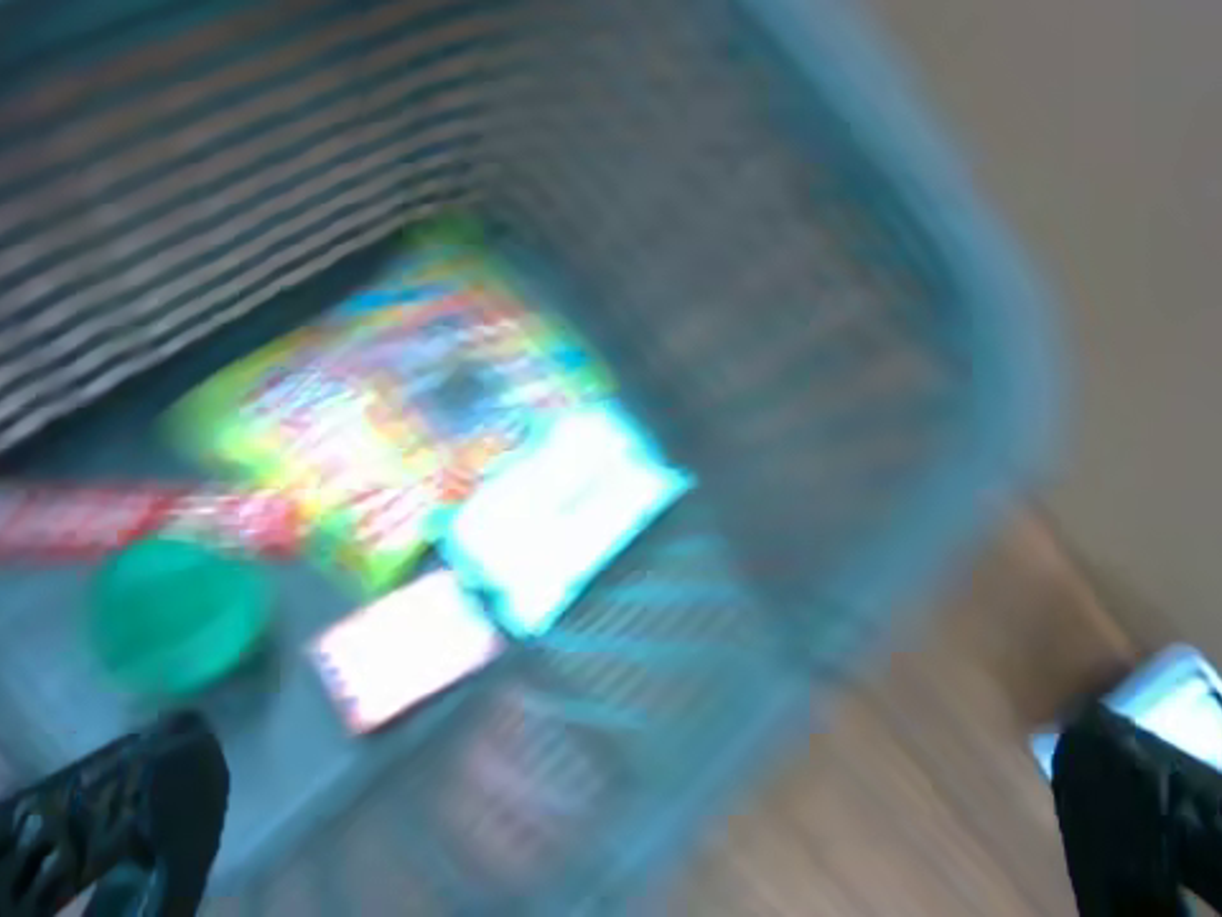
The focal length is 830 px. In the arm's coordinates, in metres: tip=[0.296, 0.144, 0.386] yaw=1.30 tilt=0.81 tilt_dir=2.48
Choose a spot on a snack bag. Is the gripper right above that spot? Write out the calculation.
Snack bag: pixel (403, 434)
Spot straight below the gripper: (379, 705)
Offset right in the picture ≈ 0.000 m
Offset up in the picture ≈ 0.139 m
Picture right, in the arm's axes = (cos(yaw), sin(yaw)) = (cos(1.30), sin(1.30)) = (0.267, 0.964)
Picture up, in the arm's axes = (-sin(yaw), cos(yaw)) = (-0.964, 0.267)
Move = offset right * picture right + offset up * picture up = 0.000 * (0.267, 0.964) + 0.139 * (-0.964, 0.267) = (-0.134, 0.037) m
Target = tip + move = (0.296, 0.144) + (-0.134, 0.037) = (0.162, 0.181) m
Length of the move = sqrt((-0.134)^2 + 0.037^2) = 0.139 m
Lined up (within 0.02 m)? 0.139 >= 0.02, so no
